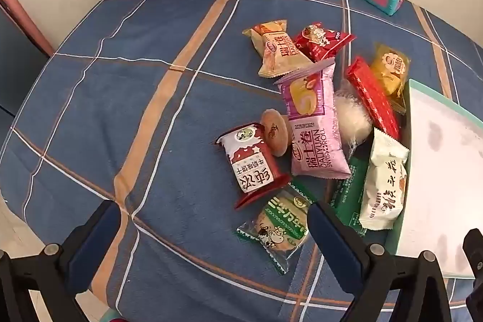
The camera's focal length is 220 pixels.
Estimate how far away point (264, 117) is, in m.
0.225
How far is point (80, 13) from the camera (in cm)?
76.9
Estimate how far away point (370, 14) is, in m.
0.280
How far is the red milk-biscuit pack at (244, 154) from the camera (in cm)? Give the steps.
Actual size ≈ 7.2 cm
Edge pixels: (231, 129), (264, 194)
Size in pixels = √((264 - 231)² + (194 - 129)²) = 73 px
Distance from the camera = focal length · actual size / size in pixels = 220 · 7.2 / 73 = 21.7 cm
